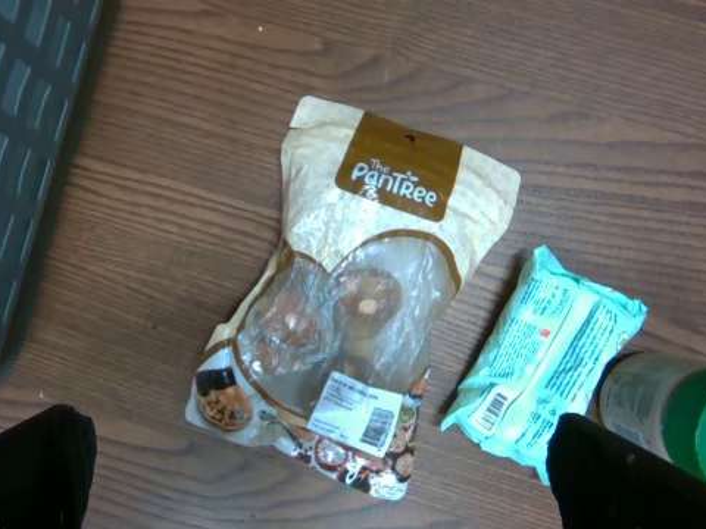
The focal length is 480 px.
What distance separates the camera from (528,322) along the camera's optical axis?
296 mm

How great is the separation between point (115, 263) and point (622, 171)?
34.5 centimetres

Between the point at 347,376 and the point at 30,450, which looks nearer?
the point at 30,450

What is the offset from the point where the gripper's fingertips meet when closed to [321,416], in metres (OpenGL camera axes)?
(-0.010, -0.055, -0.183)

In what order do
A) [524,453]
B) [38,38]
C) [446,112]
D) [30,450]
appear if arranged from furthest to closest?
[446,112] → [524,453] → [38,38] → [30,450]

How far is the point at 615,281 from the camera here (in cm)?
32.7

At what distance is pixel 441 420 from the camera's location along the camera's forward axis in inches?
12.40

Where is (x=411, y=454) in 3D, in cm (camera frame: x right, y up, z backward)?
(3.5, -11.6, -29.3)

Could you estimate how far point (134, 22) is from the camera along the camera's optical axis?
317 mm

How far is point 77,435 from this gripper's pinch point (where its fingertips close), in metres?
0.05

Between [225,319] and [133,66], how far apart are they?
0.18 meters

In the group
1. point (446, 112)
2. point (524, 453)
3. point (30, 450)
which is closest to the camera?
point (30, 450)

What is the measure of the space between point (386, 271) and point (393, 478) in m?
0.12

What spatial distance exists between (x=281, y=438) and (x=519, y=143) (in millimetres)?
245

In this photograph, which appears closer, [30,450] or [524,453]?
[30,450]

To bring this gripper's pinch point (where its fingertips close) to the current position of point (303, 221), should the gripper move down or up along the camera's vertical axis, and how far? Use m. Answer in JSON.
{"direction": "up", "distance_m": 0.060}

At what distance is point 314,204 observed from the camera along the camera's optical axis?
0.29 meters

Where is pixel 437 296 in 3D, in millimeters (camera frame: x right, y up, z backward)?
(50, -19, -291)

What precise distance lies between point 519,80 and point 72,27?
0.28 m

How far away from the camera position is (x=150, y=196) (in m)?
0.31

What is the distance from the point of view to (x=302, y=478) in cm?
30.8

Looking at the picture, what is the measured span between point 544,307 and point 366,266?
110 millimetres

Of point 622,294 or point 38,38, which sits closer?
point 38,38

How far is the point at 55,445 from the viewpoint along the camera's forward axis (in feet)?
0.27

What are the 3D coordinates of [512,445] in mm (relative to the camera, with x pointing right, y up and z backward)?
(97, -112, -300)

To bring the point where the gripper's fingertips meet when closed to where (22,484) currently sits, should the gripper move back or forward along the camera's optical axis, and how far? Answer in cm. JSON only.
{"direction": "back", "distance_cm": 2.2}

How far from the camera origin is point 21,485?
73 mm
